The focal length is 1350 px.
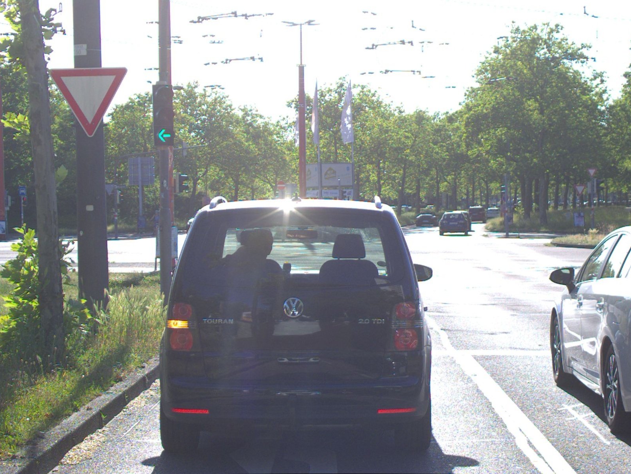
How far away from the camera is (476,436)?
940 centimetres

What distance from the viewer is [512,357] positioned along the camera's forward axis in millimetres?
14505

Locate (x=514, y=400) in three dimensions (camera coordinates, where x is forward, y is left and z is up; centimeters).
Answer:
(1116, -165, -134)

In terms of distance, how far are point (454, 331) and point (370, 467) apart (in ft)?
32.2

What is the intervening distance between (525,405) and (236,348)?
3689 millimetres

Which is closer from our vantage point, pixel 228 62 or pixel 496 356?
pixel 496 356

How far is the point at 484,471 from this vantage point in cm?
813

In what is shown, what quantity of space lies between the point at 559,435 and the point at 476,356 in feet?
17.5

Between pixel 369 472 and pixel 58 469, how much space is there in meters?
1.83

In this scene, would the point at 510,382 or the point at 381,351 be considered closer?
the point at 381,351

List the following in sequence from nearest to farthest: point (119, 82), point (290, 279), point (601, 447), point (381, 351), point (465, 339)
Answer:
point (381, 351), point (601, 447), point (290, 279), point (119, 82), point (465, 339)

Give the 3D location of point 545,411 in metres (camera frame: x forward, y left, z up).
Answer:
(10.50, -1.79, -1.35)

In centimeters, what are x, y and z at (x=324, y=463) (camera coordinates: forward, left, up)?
(833, -5, -138)

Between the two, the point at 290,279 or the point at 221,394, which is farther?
the point at 290,279

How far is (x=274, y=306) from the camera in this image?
806 centimetres

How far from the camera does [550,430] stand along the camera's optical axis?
9.56 m

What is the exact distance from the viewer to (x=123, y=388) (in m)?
11.0

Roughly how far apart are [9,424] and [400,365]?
2.59 m

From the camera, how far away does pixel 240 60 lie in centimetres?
3304

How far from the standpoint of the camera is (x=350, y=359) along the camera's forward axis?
26.1 feet

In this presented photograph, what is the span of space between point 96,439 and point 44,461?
1.27 meters

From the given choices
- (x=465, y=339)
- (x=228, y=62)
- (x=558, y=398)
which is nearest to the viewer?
(x=558, y=398)

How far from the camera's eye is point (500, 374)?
13.0 meters
